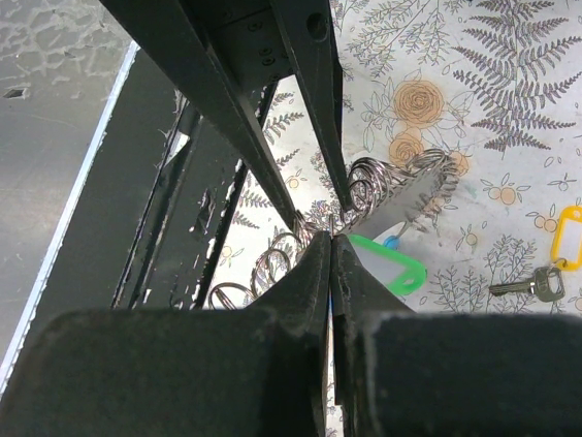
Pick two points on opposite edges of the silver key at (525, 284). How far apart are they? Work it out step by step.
Actual size ≈ 4.5 cm
Endpoints: (498, 284), (562, 284)
Apparent size = 562 - 498 = 64 px
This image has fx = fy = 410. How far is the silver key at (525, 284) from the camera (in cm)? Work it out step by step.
Depth = focal length × actual size / apparent size = 410 × 4.5 / 64 = 28.8 cm
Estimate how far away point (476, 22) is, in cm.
32.8
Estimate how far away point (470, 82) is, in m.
0.32
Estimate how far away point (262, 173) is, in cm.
16.8
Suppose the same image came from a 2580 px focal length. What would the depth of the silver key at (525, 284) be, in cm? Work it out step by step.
Depth = focal length × actual size / apparent size = 2580 × 4.5 / 64 = 181.4 cm
